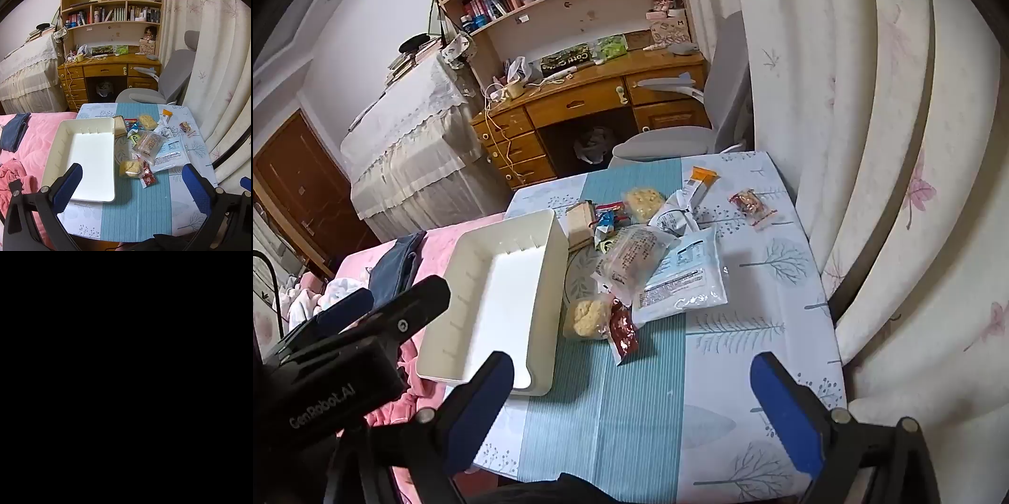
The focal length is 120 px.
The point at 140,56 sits 125.2 centimetres from the camera.
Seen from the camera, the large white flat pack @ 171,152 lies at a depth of 38.9 centimetres.
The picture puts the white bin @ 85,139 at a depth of 50.7 centimetres.
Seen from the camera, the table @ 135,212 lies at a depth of 30.5 centimetres.
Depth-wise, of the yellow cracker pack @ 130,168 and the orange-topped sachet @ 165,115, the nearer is the yellow cracker pack.
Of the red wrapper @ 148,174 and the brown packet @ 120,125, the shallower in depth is the red wrapper.
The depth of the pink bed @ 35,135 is 69.1 centimetres.
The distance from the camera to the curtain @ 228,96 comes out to 31.8 centimetres.
